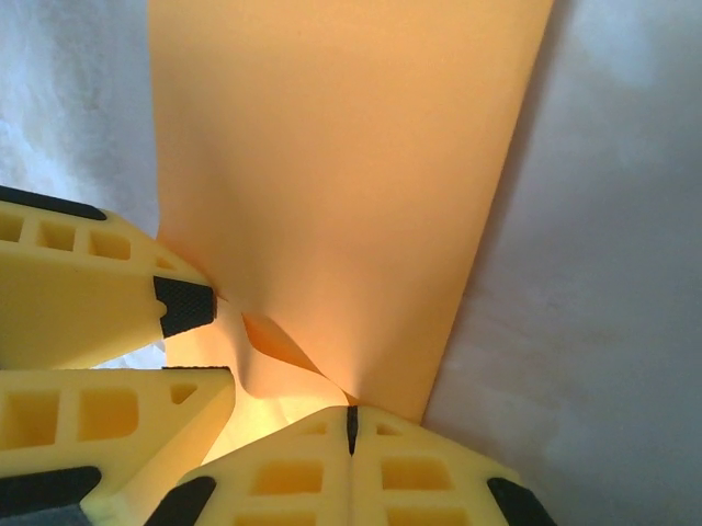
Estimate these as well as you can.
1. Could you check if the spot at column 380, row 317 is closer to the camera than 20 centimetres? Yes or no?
Yes
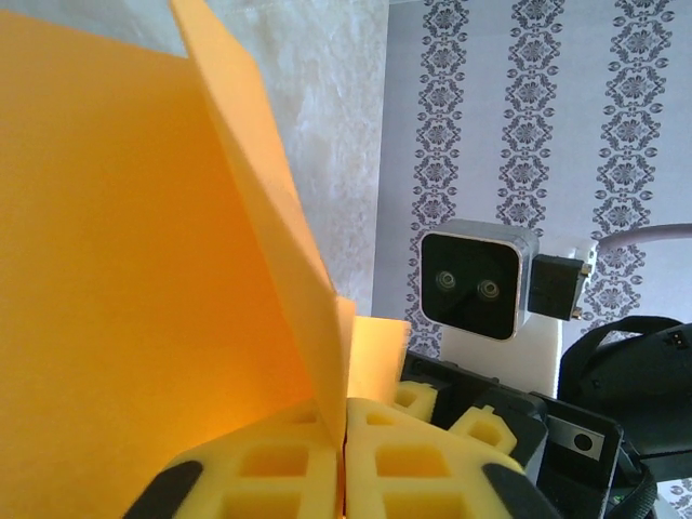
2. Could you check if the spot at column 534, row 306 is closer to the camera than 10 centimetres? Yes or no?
No
